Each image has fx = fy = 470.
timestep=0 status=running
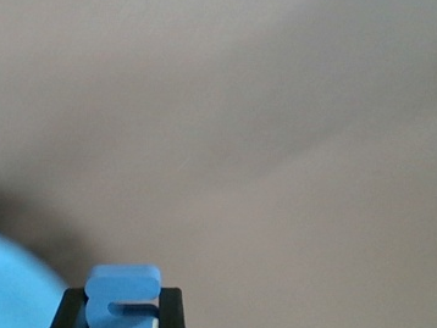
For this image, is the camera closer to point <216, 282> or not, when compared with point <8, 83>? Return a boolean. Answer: false
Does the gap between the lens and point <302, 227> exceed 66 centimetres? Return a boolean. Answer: false
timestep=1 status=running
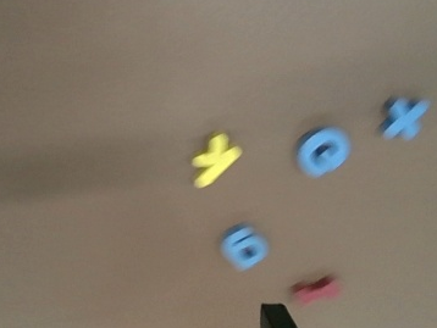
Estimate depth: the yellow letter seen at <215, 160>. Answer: 31.1 centimetres
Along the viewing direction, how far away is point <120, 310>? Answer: 36.0 centimetres
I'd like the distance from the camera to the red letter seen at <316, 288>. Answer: 38.0 centimetres
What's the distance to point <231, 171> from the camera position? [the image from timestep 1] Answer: 32.7 centimetres
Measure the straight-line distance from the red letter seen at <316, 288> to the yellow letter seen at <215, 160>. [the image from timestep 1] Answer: 14.2 centimetres
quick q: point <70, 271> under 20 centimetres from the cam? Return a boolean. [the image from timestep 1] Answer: false
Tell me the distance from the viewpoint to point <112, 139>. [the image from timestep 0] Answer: 24.1 centimetres
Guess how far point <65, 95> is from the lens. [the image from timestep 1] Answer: 28.0 centimetres
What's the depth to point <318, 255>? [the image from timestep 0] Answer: 28.7 centimetres
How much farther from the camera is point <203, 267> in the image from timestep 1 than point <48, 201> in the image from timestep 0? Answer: 11.4 centimetres
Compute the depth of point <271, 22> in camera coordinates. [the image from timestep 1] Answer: 28.7 centimetres
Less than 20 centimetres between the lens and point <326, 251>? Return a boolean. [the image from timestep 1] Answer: false
